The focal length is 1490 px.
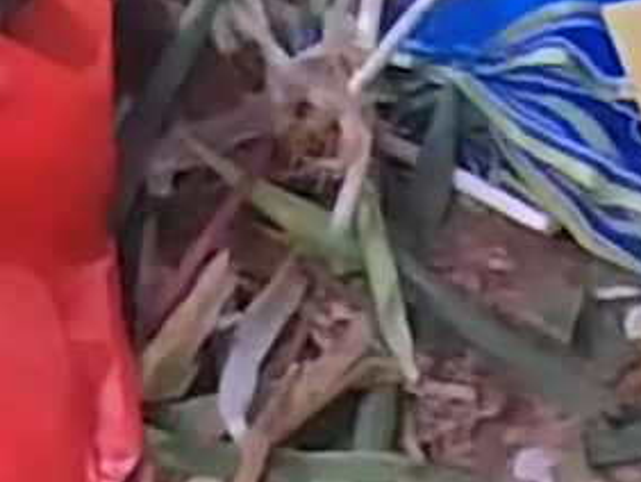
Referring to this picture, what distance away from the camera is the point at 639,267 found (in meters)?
0.905

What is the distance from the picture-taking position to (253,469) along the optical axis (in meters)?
0.825

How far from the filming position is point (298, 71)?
1032 mm

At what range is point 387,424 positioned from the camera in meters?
0.862

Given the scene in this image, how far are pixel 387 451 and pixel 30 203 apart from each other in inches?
9.74

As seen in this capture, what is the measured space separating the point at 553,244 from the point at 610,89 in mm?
102

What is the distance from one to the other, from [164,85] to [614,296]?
329 mm

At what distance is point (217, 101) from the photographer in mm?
1021

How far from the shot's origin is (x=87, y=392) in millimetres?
814

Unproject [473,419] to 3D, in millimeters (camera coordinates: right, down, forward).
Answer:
(89, 104, 873)

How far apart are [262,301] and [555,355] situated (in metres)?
0.181

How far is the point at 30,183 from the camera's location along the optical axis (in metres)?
0.831

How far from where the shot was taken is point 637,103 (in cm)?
89.1

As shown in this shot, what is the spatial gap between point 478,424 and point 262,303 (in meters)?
0.150

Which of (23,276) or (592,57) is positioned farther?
(592,57)

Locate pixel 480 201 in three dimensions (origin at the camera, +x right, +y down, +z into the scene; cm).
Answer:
(10.4, -2.6, 97.5)

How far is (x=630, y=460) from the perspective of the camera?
2.842 feet

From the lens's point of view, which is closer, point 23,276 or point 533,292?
point 23,276

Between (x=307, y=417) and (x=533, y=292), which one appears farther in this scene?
(x=533, y=292)

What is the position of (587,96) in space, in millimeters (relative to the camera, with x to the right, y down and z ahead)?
(165, -89, 929)

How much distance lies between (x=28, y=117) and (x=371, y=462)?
27.4 centimetres
